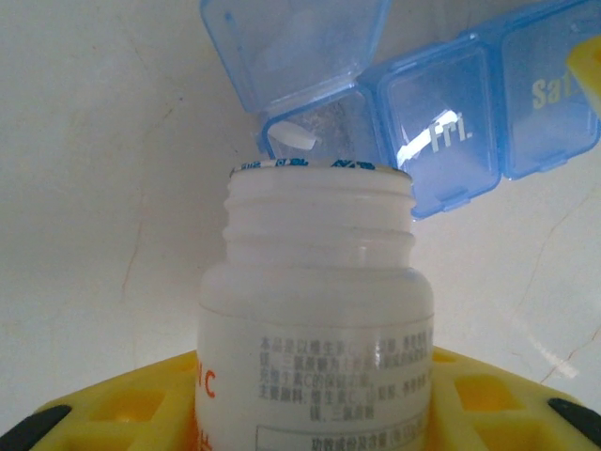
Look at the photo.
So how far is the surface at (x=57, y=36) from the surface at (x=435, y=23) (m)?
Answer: Somewhere around 0.092 meters.
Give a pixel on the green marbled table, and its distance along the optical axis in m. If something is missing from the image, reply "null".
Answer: null
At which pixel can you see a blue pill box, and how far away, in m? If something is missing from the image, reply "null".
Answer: (x=442, y=142), 0.088 meters
